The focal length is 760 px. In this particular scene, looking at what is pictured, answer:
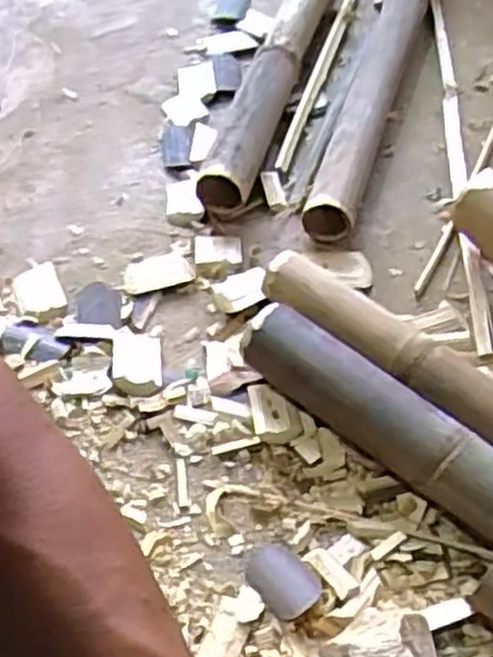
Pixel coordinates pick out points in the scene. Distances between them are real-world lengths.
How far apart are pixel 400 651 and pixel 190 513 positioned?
0.19 meters

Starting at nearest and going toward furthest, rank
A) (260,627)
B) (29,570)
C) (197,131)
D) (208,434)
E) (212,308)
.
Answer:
(29,570) → (260,627) → (208,434) → (212,308) → (197,131)

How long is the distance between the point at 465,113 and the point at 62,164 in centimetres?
43.6

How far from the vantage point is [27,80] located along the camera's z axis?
0.89m

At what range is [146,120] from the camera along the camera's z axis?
0.86 m

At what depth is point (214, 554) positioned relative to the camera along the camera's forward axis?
54.8 centimetres

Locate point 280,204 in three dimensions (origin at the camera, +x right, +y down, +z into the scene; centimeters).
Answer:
(3.2, -11.7, 76.9)

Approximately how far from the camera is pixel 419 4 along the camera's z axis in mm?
929

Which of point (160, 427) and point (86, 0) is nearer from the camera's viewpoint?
point (160, 427)

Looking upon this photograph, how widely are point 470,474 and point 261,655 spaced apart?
7.53 inches

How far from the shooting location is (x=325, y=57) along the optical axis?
0.91 meters

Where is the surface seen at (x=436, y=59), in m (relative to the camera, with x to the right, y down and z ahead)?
(0.211, -0.293, 0.906)

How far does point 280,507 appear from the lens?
22.39 inches

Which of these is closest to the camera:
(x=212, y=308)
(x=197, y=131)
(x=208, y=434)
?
(x=208, y=434)

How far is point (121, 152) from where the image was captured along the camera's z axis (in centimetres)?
81.7

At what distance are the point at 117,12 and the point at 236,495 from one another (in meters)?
0.66

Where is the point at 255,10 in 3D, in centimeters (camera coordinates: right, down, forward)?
(0.9, -37.2, 97.0)

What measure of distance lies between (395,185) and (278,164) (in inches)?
4.81

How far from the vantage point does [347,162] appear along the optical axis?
73.8cm

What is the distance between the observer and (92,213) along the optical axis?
761 mm

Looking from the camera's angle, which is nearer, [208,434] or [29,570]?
[29,570]

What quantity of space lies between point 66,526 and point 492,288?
550 mm
